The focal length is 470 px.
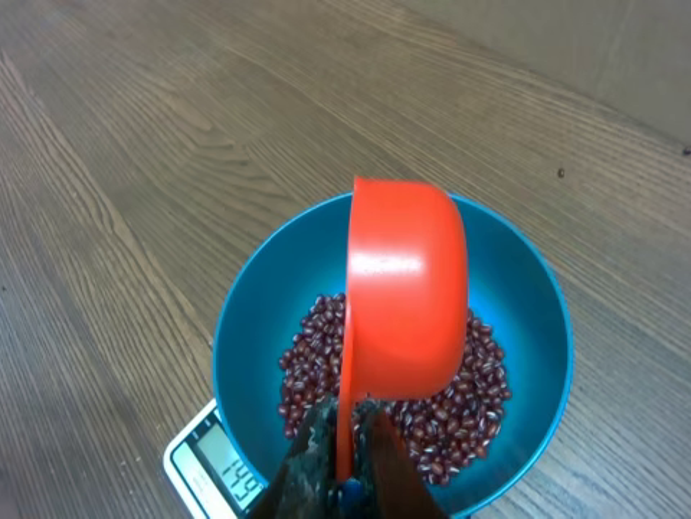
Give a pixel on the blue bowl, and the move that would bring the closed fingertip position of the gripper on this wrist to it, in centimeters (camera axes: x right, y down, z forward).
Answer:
[534,312], offset (9.2, -0.8, 13.5)

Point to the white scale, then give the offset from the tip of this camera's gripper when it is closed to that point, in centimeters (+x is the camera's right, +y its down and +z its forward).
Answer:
[197,464], offset (-9.3, 9.1, 19.3)

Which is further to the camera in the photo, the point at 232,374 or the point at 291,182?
the point at 291,182

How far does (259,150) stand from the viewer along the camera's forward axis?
445 millimetres

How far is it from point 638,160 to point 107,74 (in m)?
0.57

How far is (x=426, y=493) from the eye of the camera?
6.0 cm

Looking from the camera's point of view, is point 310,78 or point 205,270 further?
point 310,78

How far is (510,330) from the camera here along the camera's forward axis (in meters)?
0.26

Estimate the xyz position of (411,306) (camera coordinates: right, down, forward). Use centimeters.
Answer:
(1.4, 1.0, 10.1)

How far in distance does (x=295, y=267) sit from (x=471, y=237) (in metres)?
0.10

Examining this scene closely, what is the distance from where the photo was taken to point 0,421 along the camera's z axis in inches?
13.70

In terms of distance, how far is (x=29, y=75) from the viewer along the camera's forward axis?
59.2cm

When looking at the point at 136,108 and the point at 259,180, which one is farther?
the point at 136,108

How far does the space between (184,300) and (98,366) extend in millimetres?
78

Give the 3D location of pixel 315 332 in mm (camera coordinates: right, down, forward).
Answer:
(-17, 43, 281)

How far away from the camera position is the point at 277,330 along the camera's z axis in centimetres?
27.9

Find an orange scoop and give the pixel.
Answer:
(403, 289)

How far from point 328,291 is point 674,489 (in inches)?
8.78

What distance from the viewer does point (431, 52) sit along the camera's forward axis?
1.560 feet

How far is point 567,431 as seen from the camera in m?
0.27
